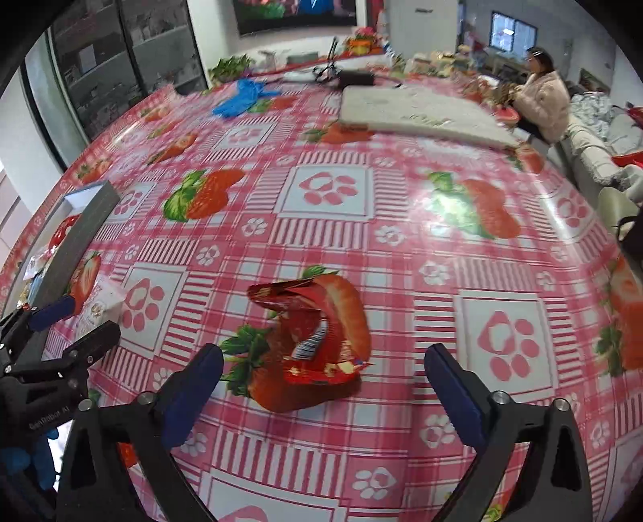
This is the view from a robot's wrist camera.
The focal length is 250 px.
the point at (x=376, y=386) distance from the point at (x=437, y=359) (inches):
1.4
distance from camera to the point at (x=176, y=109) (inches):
18.0
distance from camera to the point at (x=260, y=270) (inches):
6.1
